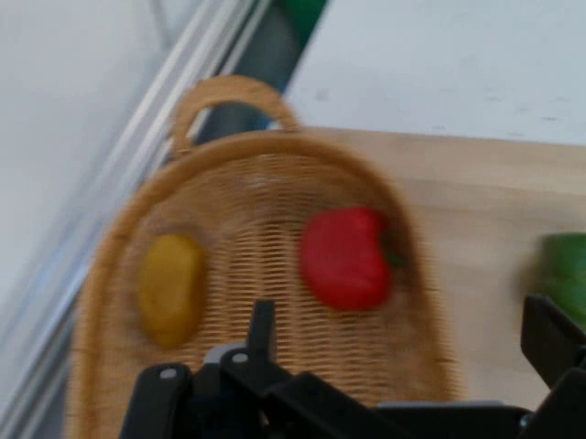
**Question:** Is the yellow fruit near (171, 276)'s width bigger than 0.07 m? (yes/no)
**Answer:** no

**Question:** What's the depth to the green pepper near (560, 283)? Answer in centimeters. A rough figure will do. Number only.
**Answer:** 34

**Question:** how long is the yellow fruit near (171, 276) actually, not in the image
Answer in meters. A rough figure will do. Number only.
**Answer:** 0.09

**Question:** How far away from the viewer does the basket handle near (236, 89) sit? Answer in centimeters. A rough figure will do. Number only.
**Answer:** 41

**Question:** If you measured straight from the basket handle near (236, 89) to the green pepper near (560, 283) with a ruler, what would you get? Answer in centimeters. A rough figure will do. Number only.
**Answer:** 26

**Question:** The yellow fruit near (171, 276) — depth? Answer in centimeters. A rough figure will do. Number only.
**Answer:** 42

